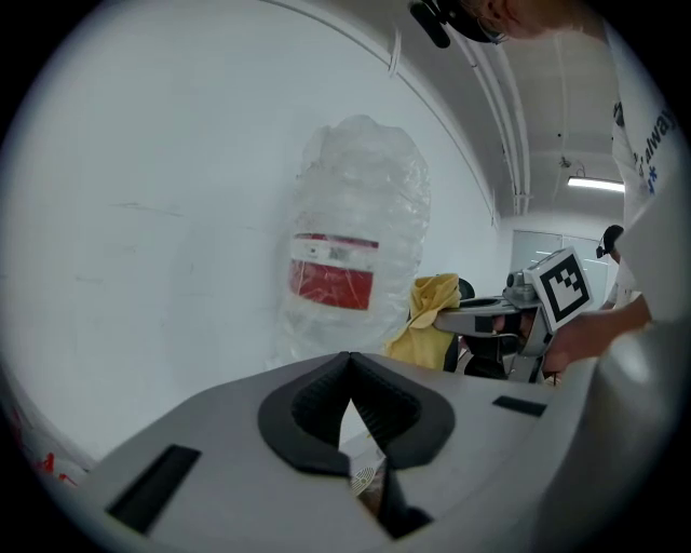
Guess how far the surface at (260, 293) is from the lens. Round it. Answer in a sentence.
The depth of the surface at (260, 293) is 35 cm.
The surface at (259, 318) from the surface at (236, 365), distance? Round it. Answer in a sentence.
From the surface at (259, 318) to the surface at (236, 365) it is 14 cm.
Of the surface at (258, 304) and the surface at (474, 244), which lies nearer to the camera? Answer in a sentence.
In the comparison between the surface at (258, 304) and the surface at (474, 244), the closer to the camera is the surface at (258, 304).
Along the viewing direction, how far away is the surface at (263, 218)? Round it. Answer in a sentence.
Along the camera's viewing axis, the surface at (263, 218) is 33 cm out.
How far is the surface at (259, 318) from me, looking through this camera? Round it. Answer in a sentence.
By my estimate, the surface at (259, 318) is 35 cm from the camera.
